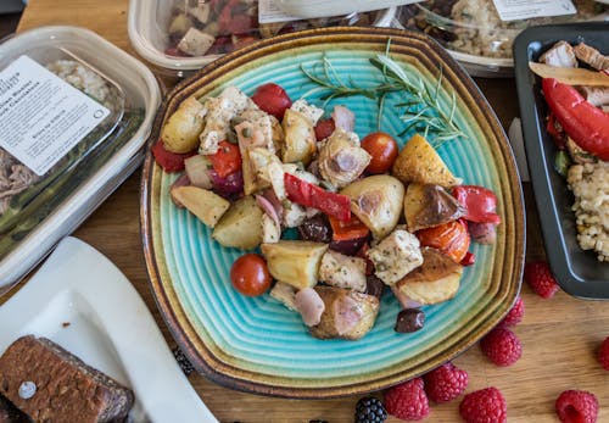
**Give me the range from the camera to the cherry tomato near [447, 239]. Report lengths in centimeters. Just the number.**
52.9

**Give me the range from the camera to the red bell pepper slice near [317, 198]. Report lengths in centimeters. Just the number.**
53.5

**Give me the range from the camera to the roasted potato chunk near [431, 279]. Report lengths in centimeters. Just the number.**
51.8

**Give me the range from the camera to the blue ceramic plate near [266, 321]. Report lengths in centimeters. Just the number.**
54.8

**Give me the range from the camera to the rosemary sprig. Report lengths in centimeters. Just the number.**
58.5

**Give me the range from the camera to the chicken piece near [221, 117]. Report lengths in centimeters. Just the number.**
56.1

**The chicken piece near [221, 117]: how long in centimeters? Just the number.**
5.1

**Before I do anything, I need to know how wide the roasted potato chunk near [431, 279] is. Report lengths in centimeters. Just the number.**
4.2

